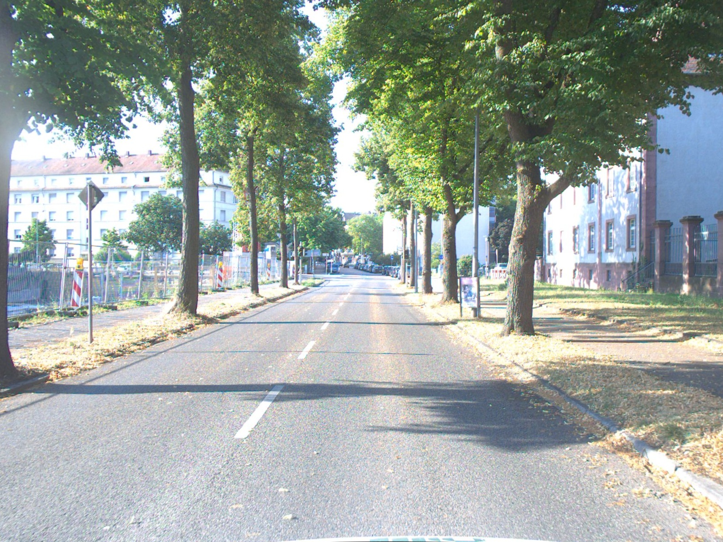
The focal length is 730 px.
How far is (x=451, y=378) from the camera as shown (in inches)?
416

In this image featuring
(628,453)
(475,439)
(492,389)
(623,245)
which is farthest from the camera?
(623,245)

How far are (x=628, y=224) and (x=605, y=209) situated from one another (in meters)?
4.21

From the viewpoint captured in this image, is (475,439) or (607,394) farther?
(607,394)

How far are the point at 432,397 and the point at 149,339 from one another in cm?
937

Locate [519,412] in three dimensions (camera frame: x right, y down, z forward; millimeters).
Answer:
(1757, 1500, 8045)

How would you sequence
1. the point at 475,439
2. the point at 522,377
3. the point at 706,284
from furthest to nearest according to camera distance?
the point at 706,284 → the point at 522,377 → the point at 475,439

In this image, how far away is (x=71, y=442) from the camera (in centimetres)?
685

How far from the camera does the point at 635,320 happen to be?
18778mm

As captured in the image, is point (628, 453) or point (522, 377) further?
point (522, 377)

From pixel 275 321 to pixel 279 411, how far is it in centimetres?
1506

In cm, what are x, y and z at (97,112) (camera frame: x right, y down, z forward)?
(-382, -220, 1074)

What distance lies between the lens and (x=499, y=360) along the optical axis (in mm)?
12587

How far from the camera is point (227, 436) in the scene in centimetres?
691

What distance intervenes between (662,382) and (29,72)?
382 inches

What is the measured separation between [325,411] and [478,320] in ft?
46.3

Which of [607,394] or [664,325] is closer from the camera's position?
[607,394]

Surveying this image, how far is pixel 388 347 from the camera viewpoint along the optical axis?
14.9 metres

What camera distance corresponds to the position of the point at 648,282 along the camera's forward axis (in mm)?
39161

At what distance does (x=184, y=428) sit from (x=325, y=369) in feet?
14.8

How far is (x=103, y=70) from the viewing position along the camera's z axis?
36.1 feet

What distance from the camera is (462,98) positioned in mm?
14939

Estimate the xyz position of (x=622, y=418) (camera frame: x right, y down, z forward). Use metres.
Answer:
(2.59, 1.40, 7.14)
